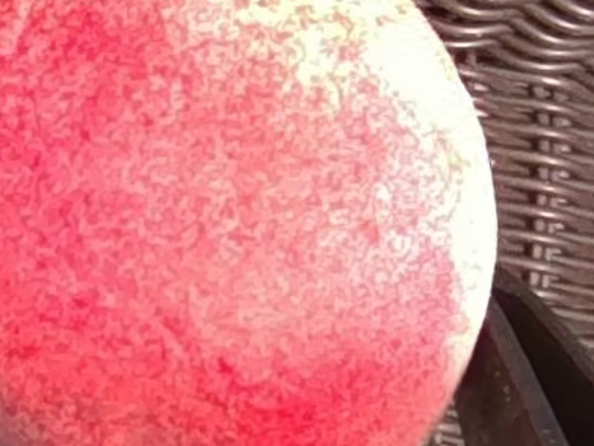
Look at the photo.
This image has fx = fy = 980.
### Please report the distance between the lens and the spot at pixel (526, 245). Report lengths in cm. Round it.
~23 centimeters

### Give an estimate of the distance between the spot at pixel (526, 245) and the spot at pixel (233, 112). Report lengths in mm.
~145 millimeters

